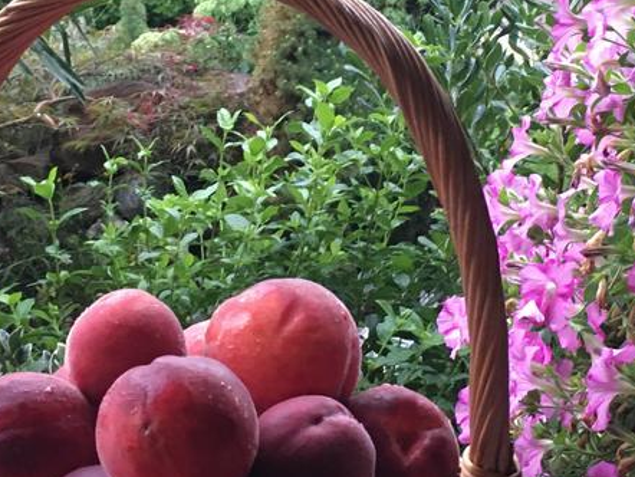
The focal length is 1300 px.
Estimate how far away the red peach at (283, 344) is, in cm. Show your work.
Edges: (204, 347), (361, 347)
Physical size ≈ 10.4 cm
Size in pixels = 361 - 204 = 157 px
Distance from the camera = focal length × physical size / size in pixels = 1300 × 10.4 / 157 = 86.1 cm
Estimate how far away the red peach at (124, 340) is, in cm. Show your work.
Edges: (64, 373), (172, 311)
Physical size ≈ 8.1 cm
Size in pixels = √((172 - 64)² + (373 - 311)²) = 125 px
Distance from the camera = focal length × physical size / size in pixels = 1300 × 8.1 / 125 = 84.2 cm
